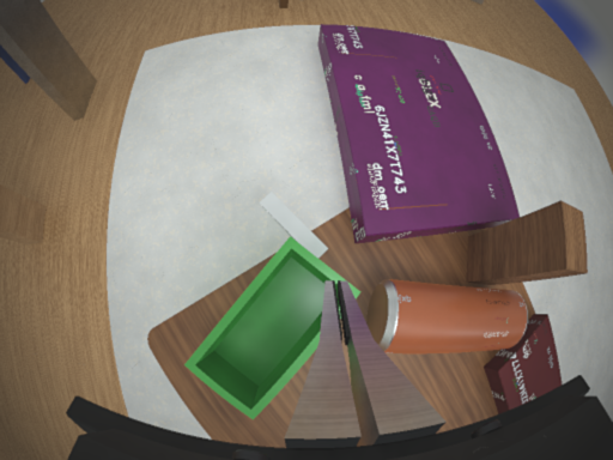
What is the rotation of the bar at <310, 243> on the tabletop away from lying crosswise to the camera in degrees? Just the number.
45
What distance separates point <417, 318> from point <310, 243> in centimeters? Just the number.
9.7
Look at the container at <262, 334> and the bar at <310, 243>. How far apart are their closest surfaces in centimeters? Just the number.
0.5
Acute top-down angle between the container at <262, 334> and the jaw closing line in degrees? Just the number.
52
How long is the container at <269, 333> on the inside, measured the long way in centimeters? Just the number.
9.6
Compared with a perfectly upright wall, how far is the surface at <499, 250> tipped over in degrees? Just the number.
0
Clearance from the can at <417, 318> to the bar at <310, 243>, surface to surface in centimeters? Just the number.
4.7
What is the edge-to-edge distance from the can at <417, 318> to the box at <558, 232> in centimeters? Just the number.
0.6
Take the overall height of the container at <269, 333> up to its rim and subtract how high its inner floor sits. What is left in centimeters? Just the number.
4.4
